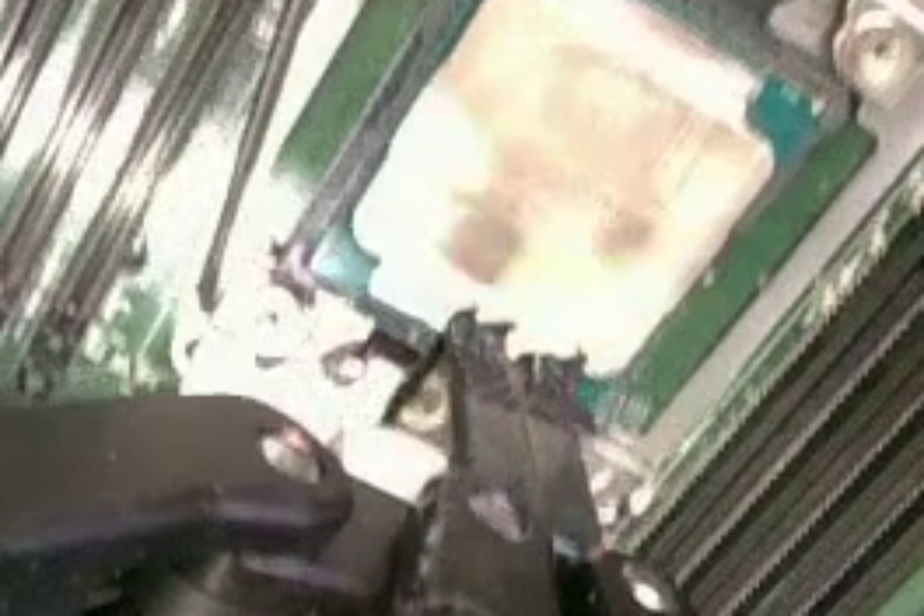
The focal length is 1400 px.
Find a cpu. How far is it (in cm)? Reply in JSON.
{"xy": [579, 159], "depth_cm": 17.3}
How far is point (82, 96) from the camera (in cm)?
17.7
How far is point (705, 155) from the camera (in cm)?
17.3
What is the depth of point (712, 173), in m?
0.174
